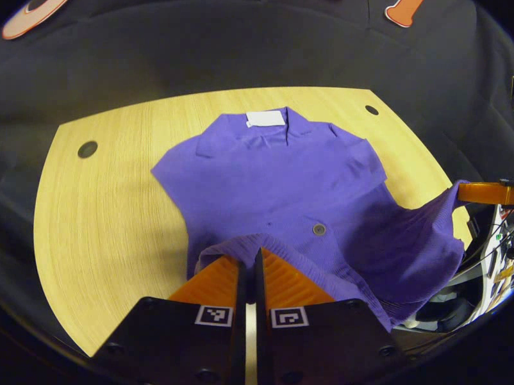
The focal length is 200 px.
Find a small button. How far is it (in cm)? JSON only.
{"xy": [318, 229], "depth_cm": 35.0}
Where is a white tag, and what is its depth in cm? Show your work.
Location: (265, 118)
Edge pixels: (246, 120), (284, 117)
Size in pixels = sqrt((284 - 246)**2 + (120 - 117)**2) = 38 px
True size ~ 9.7 cm
Distance = focal length * true size / size in pixels = 200 * 9.7 / 38 = 51.1 cm
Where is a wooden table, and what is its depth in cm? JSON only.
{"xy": [111, 205], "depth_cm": 33.8}
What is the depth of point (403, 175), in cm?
47.4
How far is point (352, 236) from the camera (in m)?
0.344
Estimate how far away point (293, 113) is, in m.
0.502
